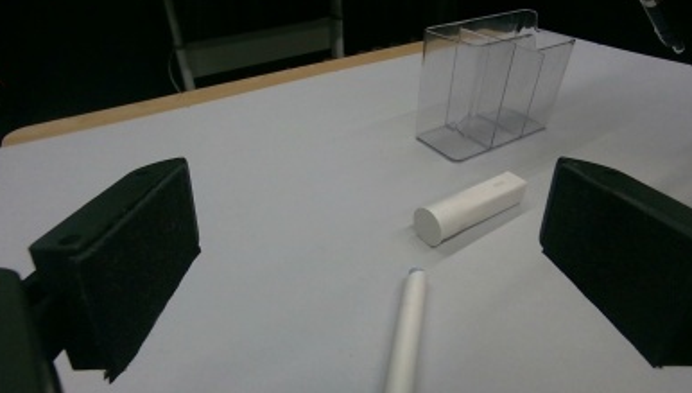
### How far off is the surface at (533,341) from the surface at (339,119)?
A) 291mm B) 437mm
A) 291mm

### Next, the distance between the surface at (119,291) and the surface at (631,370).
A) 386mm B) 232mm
B) 232mm

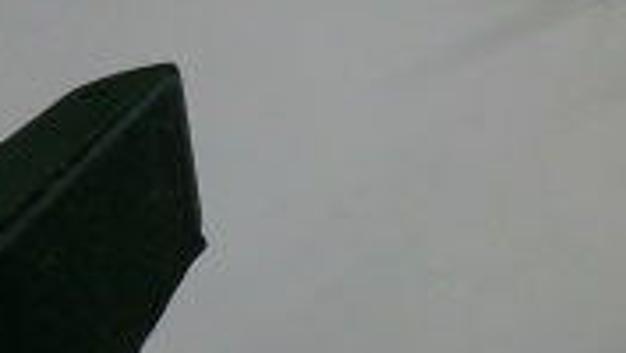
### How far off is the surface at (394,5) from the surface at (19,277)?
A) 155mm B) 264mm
B) 264mm

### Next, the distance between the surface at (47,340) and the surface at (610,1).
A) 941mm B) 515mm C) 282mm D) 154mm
C) 282mm

